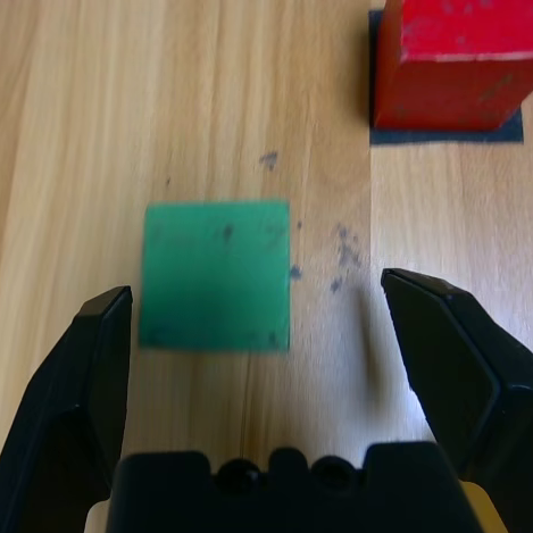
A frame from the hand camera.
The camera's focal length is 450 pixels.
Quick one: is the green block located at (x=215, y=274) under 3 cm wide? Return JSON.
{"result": false}
